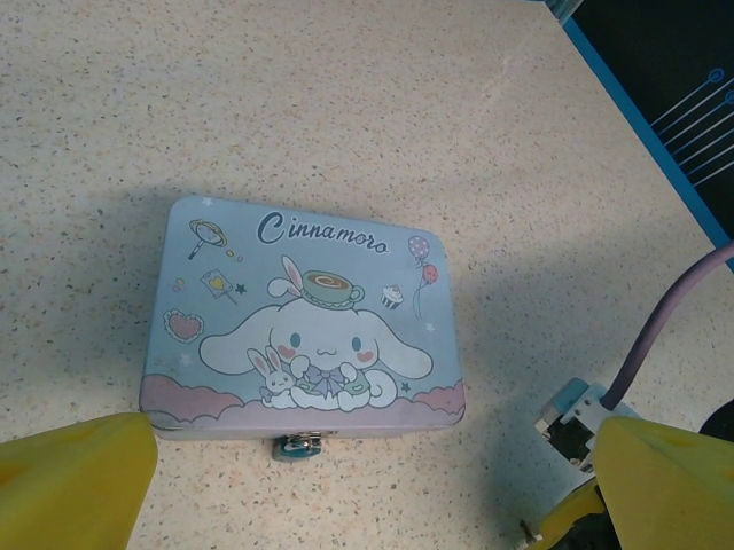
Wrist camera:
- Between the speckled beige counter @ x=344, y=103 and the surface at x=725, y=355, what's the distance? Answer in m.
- 0.495 m.
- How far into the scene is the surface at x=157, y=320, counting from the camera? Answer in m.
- 0.219 m.
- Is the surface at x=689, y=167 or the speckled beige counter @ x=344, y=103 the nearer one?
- The speckled beige counter @ x=344, y=103.
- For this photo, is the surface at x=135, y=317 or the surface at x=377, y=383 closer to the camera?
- The surface at x=377, y=383.
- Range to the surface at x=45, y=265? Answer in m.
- 0.279 m.
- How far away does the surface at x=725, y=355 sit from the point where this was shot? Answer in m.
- 0.489 m.
